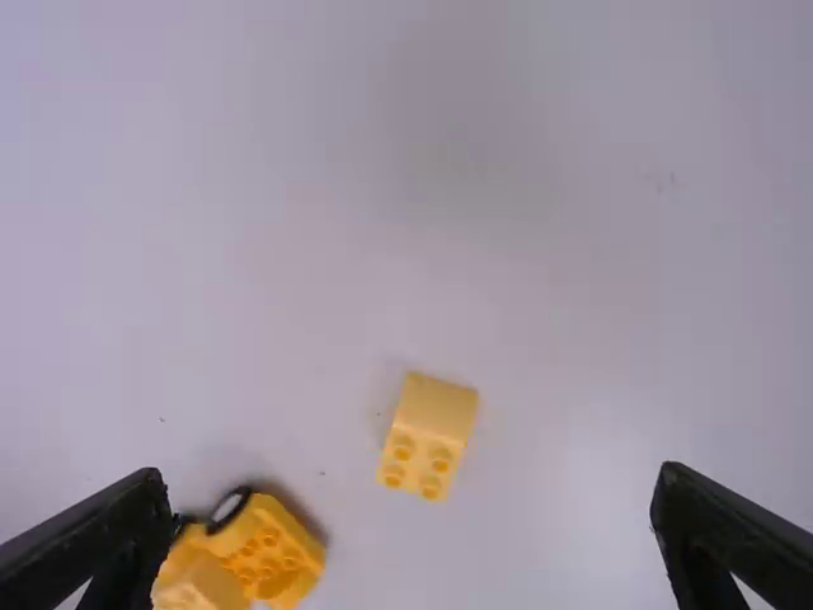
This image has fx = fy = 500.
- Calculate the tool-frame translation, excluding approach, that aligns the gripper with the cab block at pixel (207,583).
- left by 10 centimeters, then down by 15 centimeters
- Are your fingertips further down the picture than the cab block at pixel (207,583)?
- no
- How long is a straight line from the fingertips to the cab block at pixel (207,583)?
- approx. 20 centimeters
